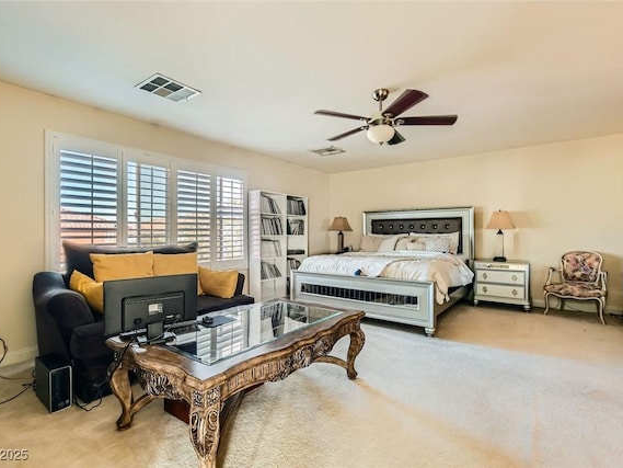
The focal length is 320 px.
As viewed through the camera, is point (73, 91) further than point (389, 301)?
No

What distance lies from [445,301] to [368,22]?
10.1ft

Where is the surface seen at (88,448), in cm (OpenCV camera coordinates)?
(-117, 112, 170)

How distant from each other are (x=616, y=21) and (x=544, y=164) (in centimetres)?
316

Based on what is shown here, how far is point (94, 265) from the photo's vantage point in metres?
2.81

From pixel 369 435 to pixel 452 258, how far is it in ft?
10.6

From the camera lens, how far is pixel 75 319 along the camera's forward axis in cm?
215

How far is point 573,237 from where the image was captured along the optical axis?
14.8 feet

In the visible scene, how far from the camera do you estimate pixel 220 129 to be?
403 centimetres

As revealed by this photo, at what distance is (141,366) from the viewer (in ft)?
5.24

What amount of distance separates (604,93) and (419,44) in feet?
6.99

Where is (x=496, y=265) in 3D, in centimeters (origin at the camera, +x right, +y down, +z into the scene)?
(271, 46, 465)

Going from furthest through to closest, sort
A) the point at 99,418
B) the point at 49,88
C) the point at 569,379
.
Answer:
1. the point at 49,88
2. the point at 569,379
3. the point at 99,418

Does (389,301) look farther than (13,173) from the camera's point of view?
Yes

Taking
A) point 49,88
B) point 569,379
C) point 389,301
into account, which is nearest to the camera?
point 569,379

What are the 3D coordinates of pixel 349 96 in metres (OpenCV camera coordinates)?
(0.36, -1.30, 3.04)

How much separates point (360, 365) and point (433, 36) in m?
2.54

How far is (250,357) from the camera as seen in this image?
1588 mm

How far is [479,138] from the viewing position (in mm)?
4370

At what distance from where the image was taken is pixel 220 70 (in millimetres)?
2586

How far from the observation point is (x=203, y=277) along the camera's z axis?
3341 millimetres

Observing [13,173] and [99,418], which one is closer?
[99,418]

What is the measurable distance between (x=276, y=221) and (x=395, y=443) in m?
3.96
